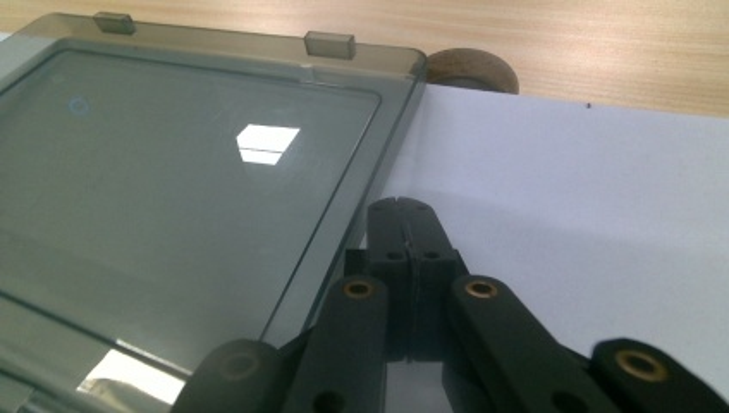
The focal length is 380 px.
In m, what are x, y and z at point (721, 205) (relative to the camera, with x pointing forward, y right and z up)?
(0.107, 0.103, 0.000)

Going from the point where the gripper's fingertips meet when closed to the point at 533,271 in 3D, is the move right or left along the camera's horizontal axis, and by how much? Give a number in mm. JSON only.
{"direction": "right", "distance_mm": 40}

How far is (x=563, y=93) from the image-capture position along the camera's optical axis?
15.8 cm

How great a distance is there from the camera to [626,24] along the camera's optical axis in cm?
16.9

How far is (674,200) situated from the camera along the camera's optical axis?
11.0 cm

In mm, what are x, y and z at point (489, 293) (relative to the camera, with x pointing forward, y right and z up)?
(69, 23, -16)

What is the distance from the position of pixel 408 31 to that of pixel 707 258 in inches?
6.05

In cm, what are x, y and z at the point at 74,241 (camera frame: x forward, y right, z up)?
(12.4, -9.6, -1.2)

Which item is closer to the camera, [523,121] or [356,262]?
[356,262]

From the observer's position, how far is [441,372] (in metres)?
0.08

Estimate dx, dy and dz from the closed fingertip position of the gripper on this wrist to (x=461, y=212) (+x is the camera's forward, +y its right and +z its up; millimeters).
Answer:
(7, 22, 4)

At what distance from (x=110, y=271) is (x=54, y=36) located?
15.3 centimetres

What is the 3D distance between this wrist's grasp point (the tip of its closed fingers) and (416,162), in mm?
30

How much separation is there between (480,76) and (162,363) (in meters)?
0.16

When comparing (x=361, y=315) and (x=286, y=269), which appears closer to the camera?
(x=361, y=315)

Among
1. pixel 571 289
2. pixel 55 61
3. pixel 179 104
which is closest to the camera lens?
pixel 571 289

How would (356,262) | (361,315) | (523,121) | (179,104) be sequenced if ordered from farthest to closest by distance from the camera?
(179,104)
(523,121)
(356,262)
(361,315)

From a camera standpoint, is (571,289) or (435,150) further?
(435,150)

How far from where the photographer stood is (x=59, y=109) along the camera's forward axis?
0.17 m

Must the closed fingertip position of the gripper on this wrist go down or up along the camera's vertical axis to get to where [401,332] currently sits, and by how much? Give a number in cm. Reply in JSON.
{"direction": "down", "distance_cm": 2.0}

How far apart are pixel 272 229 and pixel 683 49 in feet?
0.61

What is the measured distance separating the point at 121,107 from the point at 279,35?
0.09 metres

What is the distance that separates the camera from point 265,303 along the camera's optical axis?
0.315ft

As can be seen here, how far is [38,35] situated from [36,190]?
4.41 inches

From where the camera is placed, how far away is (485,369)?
0.05 m

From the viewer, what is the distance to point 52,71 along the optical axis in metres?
0.18

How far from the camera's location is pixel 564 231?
0.364 feet
